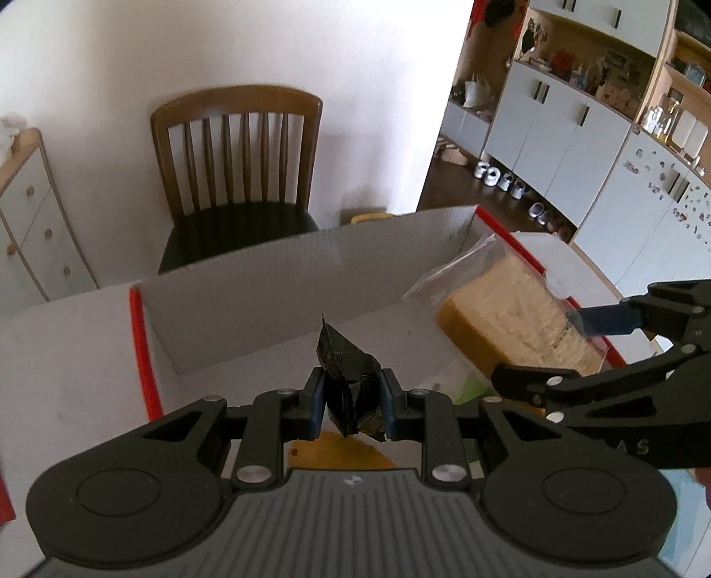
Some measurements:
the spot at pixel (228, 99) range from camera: 69.1 cm.
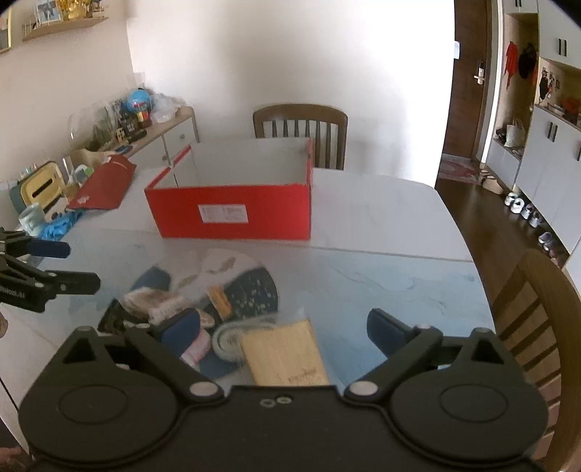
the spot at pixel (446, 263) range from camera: 37.7 cm.
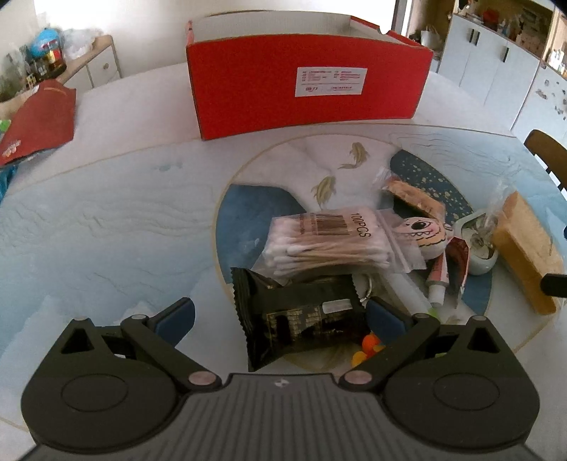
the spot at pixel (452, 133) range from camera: 29.5 cm.
